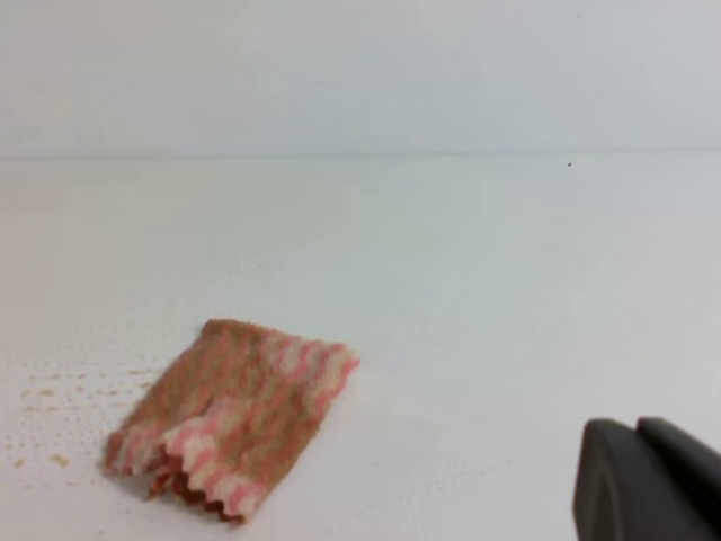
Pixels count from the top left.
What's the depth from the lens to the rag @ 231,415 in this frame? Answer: 36.6 centimetres.
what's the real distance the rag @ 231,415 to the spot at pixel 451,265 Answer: Best guess: 22.0 centimetres.
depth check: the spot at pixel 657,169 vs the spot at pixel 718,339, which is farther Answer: It's the spot at pixel 657,169.
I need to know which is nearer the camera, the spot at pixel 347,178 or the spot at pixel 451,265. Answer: It's the spot at pixel 451,265.
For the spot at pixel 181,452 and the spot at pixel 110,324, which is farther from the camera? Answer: The spot at pixel 110,324 lies farther out.
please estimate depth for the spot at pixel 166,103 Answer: It's roughly 64.7 centimetres from the lens.
